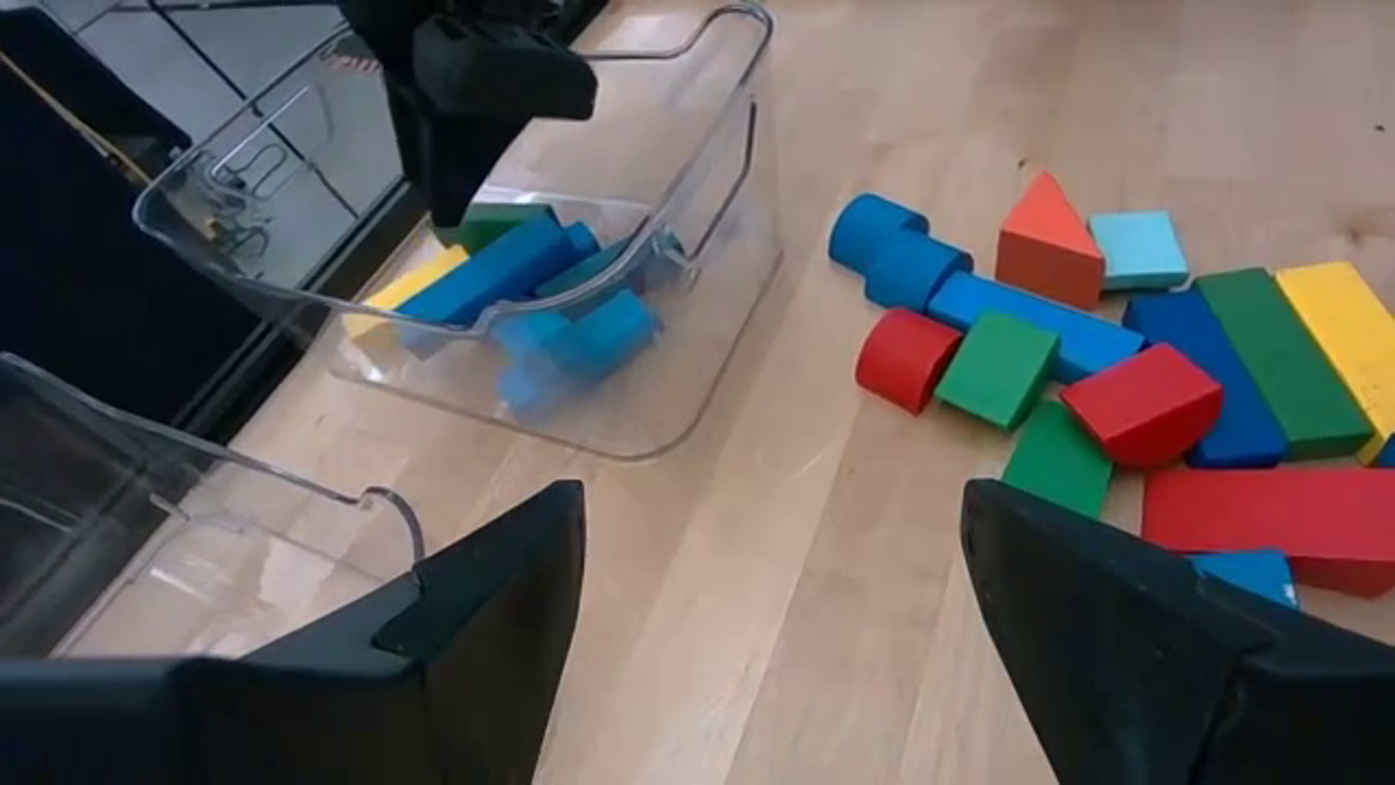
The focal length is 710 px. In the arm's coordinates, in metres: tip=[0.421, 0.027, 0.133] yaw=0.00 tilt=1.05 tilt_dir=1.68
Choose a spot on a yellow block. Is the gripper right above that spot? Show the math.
Yellow block: pixel (1343, 315)
Spot straight below the gripper: (824, 742)
Offset right in the picture ≈ 0.190 m
Offset up in the picture ≈ 0.119 m
Picture right, in the arm's axes = (cos(yaw), sin(yaw)) = (cos(0.00), sin(0.00)) = (1.000, 0.000)
Picture up, in the arm's axes = (-sin(yaw), cos(yaw)) = (0.000, 1.000)
Move = offset right · picture right + offset up · picture up = 0.190 · (1.000, 0.000) + 0.119 · (0.000, 1.000) = (0.190, 0.119) m
New position = tip + move = (0.421, 0.027) + (0.190, 0.119) = (0.611, 0.146) m
Distance to move = √(0.190² + 0.119²) = 0.224 m
Lined up (within 0.02 m)? 0.224 ≥ 0.02, so no
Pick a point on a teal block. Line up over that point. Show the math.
Teal block: pixel (1136, 236)
Spot straight below the gripper: (824, 742)
Offset right in the picture ≈ 0.141 m
Offset up in the picture ≈ 0.169 m
Picture right, in the arm's axes = (cos(yaw), sin(yaw)) = (cos(0.00), sin(0.00)) = (1.000, 0.000)
Picture up, in the arm's axes = (-sin(yaw), cos(yaw)) = (0.000, 1.000)
Move = offset right · picture right + offset up · picture up = 0.141 · (1.000, 0.000) + 0.169 · (0.000, 1.000) = (0.141, 0.169) m
New position = tip + move = (0.421, 0.027) + (0.141, 0.169) = (0.562, 0.196) m
Distance to move = √(0.141² + 0.169²) = 0.220 m
Lined up before moving (within 0.02 m)? 0.220 ≥ 0.02, so no
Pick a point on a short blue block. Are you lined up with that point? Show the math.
Short blue block: pixel (1252, 570)
Spot straight below the gripper: (824, 742)
Offset right in the picture ≈ 0.122 m
Offset up in the picture ≈ 0.032 m
Picture right, in the arm's axes = (cos(yaw), sin(yaw)) = (cos(0.00), sin(0.00)) = (1.000, 0.000)
Picture up, in the arm's axes = (-sin(yaw), cos(yaw)) = (0.000, 1.000)
Move = offset right · picture right + offset up · picture up = 0.122 · (1.000, 0.000) + 0.032 · (0.000, 1.000) = (0.122, 0.032) m
New position = tip + move = (0.421, 0.027) + (0.122, 0.032) = (0.543, 0.059) m
Distance to move = √(0.122² + 0.032²) = 0.126 m
Lined up (within 0.02 m)? 0.126 ≥ 0.02, so no
